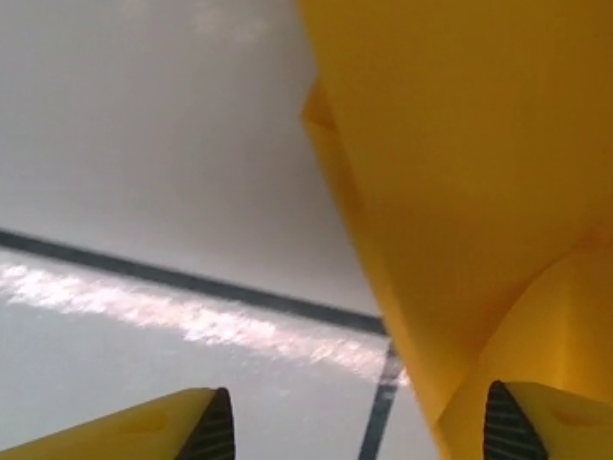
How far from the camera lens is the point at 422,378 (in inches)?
5.54

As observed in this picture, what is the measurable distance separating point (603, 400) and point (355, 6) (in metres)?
0.091

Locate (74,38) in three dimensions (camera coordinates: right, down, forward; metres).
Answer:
(-0.043, -0.036, 0.126)

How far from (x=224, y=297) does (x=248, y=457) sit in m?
0.037

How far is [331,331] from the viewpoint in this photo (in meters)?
0.140

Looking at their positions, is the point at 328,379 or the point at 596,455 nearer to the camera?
the point at 596,455

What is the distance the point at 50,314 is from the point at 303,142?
6.3 cm

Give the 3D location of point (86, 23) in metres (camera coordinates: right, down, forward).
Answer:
(-0.040, -0.038, 0.125)

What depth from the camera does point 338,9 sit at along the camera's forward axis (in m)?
0.121

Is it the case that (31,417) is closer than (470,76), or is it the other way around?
(470,76)

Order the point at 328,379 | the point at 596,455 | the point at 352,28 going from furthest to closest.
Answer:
the point at 328,379, the point at 352,28, the point at 596,455

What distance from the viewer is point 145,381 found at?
0.478 ft

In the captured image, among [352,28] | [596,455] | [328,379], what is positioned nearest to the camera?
[596,455]

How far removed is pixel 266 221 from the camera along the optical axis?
13.4cm

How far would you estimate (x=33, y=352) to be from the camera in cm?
14.5

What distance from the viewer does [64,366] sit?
0.146m

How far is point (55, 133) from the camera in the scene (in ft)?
0.430

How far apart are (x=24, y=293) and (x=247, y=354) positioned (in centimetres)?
4.6

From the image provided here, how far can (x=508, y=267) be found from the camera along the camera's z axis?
0.133 m

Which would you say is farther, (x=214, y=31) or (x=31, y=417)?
(x=31, y=417)

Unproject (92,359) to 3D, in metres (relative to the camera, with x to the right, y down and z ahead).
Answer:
(-0.044, 0.026, 0.145)

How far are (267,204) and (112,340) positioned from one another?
43 mm

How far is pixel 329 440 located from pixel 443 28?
8.7 centimetres
